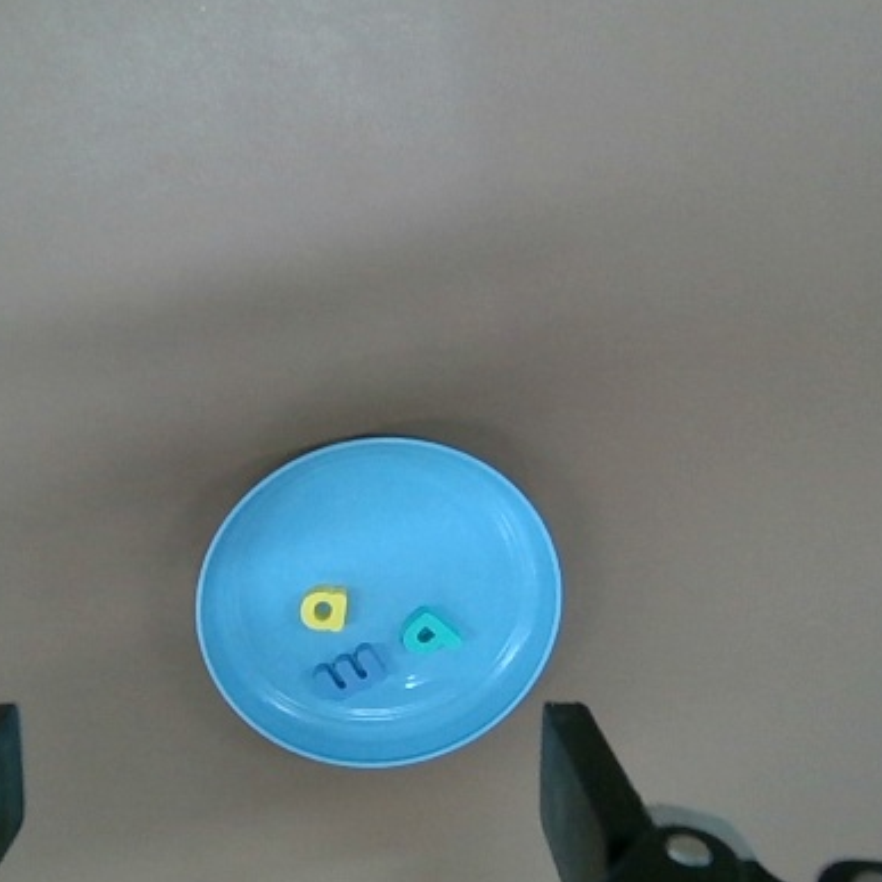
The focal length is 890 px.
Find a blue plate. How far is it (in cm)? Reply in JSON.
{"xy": [381, 589], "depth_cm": 49.4}
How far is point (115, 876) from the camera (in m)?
0.54
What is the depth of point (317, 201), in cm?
44.3
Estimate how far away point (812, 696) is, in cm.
53.7
